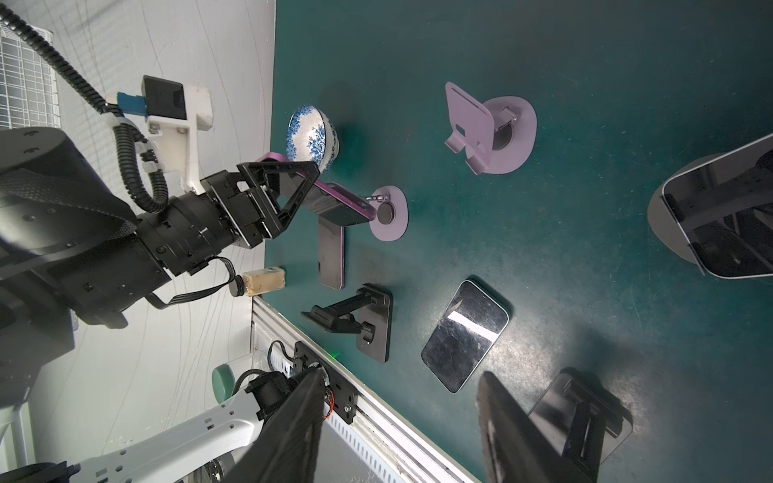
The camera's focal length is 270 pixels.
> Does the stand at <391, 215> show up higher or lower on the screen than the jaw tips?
Higher.
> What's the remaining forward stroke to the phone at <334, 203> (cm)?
Approximately 24.7 cm.
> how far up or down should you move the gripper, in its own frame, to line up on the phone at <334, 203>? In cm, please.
2.7 cm down.
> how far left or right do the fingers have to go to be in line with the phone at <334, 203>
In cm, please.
7.6 cm to the left.
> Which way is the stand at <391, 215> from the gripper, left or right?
Left.
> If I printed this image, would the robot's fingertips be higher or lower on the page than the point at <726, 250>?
Lower.
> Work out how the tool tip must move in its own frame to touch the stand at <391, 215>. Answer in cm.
1.0 cm to the left, 7.9 cm down and 33.7 cm forward.
